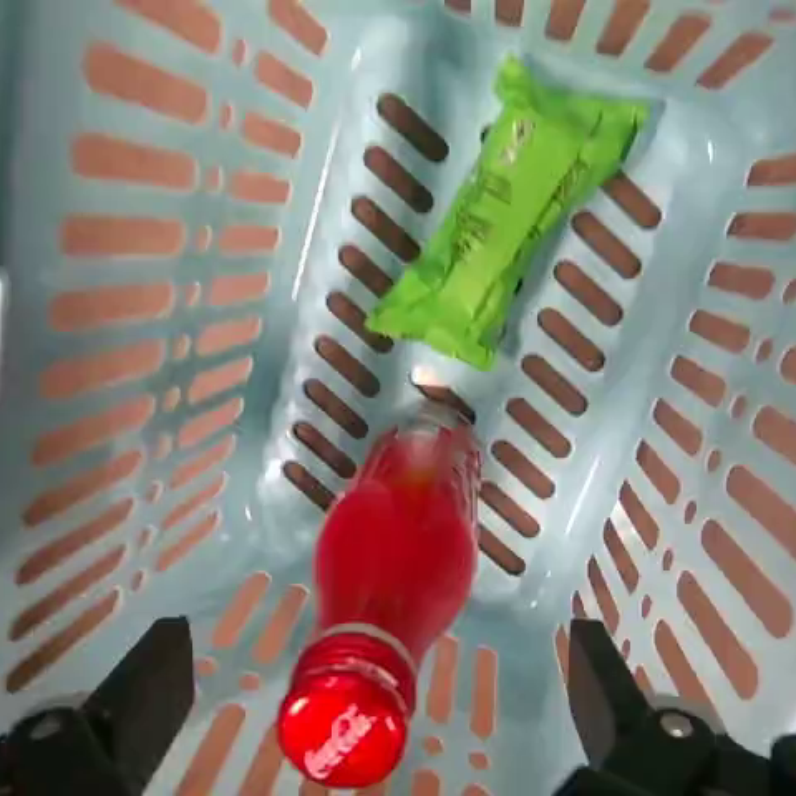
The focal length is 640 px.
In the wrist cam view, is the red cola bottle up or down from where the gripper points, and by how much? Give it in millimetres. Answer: up 4
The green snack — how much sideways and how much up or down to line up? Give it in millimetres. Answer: right 39 / up 115
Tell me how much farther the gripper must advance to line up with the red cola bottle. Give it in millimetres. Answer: 17
